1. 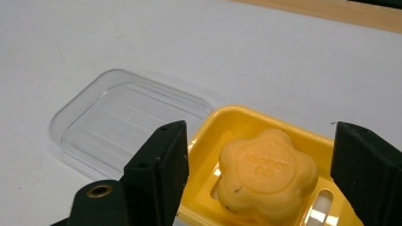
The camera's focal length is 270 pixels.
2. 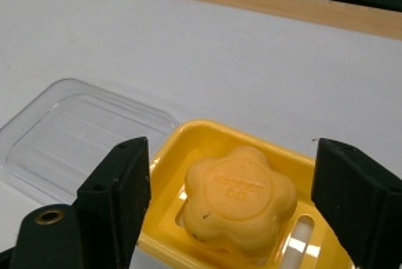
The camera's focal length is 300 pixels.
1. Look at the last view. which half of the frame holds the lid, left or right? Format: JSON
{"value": "left"}
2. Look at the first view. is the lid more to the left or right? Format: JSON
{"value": "left"}
